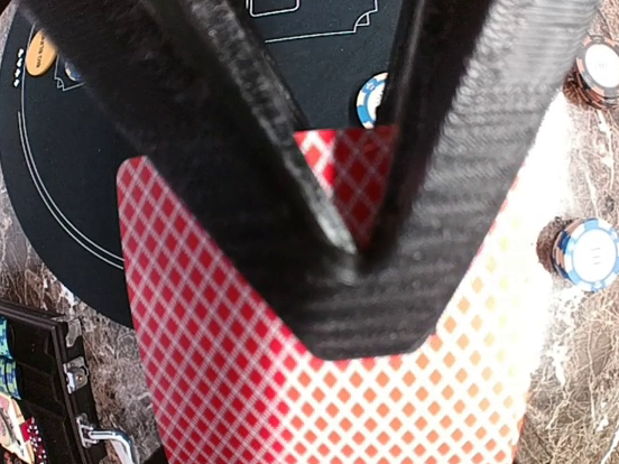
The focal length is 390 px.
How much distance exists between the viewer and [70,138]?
269mm

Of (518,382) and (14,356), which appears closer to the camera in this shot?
(518,382)

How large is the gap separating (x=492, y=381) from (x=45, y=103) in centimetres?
37.3

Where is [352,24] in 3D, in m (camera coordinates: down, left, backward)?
(-0.127, -0.026, -0.211)

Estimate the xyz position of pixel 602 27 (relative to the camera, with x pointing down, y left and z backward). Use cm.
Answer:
(-13.3, -18.9, -17.3)

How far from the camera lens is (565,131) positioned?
188 millimetres

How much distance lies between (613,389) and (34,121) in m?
0.512

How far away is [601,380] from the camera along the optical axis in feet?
0.627

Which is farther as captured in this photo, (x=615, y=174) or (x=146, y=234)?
(x=615, y=174)

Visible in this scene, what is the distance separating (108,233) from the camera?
26.4 centimetres

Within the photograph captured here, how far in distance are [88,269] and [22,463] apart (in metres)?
0.296

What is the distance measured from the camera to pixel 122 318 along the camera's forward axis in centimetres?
26.7

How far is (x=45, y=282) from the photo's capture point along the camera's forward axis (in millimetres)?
291

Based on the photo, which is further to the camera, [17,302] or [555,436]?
[17,302]

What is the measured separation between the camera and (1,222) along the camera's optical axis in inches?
11.94

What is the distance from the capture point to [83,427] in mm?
262

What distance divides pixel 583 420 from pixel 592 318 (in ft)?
0.251

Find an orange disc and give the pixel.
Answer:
[40,53]
